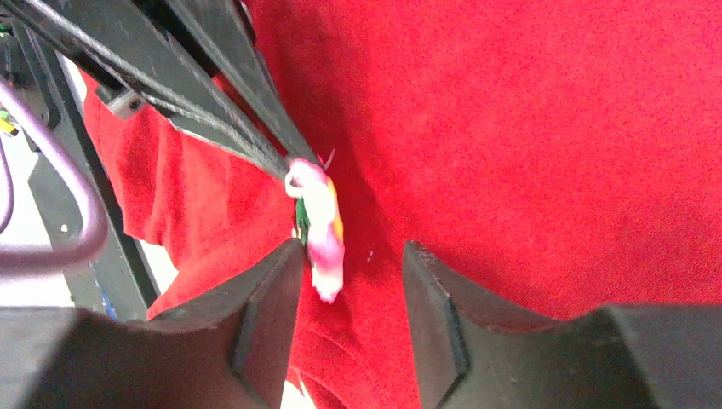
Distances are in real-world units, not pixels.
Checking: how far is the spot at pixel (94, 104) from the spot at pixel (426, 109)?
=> I'd say 295 mm.
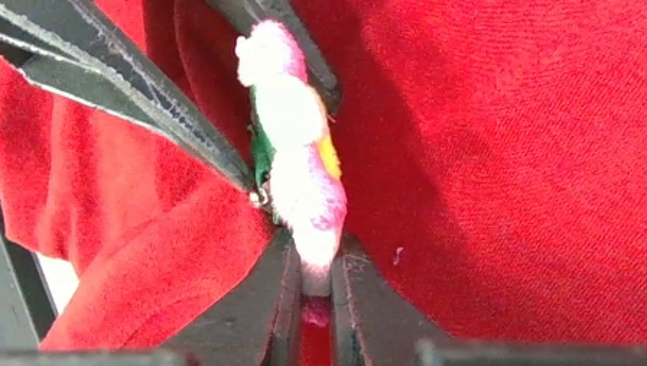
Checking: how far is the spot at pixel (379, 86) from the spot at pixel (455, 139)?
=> I'd say 25 mm.
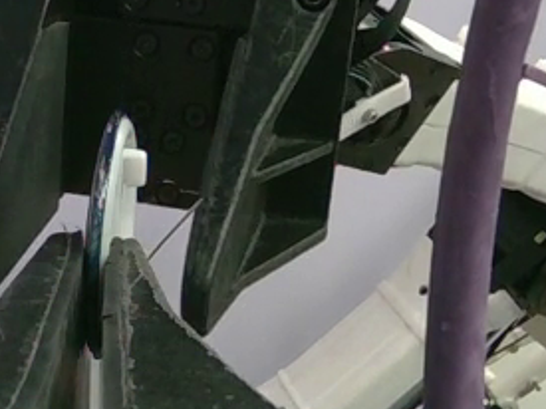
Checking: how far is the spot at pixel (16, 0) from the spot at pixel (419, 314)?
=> I'd say 414 mm.
